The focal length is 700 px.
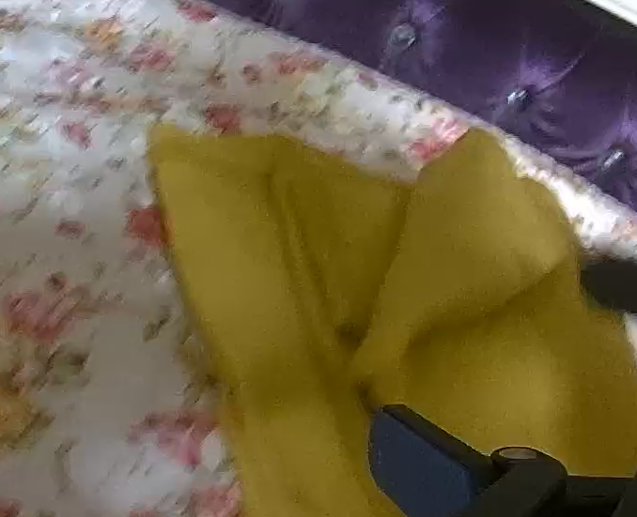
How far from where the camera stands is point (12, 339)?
20.6 cm

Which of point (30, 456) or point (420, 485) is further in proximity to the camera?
point (30, 456)

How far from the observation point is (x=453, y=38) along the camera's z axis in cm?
50.0

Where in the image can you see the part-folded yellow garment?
[396, 319]

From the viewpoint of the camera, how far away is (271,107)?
1.366 ft

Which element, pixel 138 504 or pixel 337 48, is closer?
pixel 138 504

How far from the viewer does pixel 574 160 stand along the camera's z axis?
1.748ft

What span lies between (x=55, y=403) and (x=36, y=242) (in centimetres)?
7.0

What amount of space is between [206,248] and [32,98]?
0.12 metres

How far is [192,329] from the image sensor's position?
24.8 cm

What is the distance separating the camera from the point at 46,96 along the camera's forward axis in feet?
1.02

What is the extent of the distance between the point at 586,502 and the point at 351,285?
0.20m

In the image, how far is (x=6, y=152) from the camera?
262mm

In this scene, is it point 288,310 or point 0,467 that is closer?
point 0,467

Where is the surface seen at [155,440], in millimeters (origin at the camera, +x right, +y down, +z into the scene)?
(-48, 56, 203)

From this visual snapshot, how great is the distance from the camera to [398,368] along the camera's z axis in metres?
0.26

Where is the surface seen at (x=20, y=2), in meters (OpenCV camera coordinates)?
(-0.170, -0.153, 0.366)

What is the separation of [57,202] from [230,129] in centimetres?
12.3
